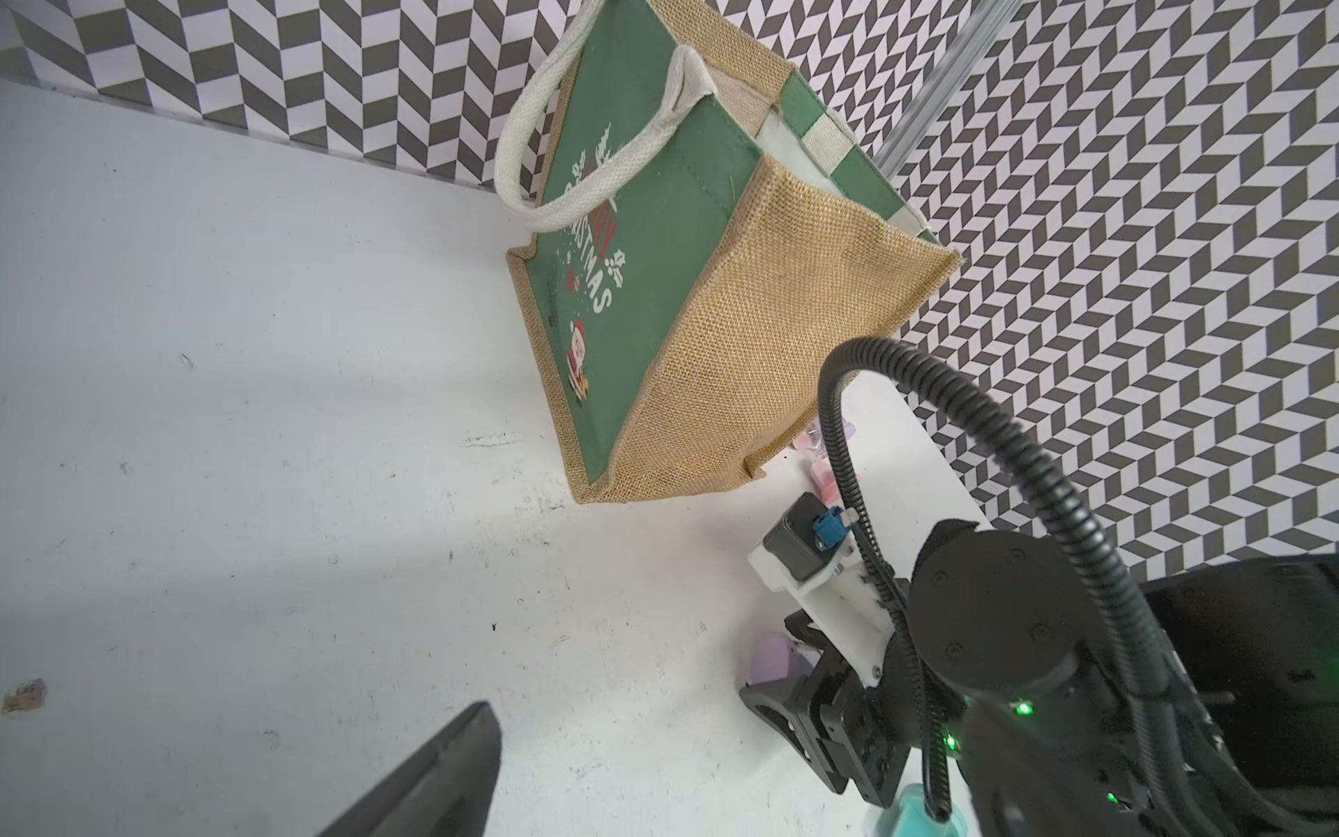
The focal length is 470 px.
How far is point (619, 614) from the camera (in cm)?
29.9
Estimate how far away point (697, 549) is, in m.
0.356
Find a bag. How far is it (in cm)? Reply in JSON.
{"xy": [727, 245], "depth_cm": 20.9}
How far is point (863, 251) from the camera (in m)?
0.248
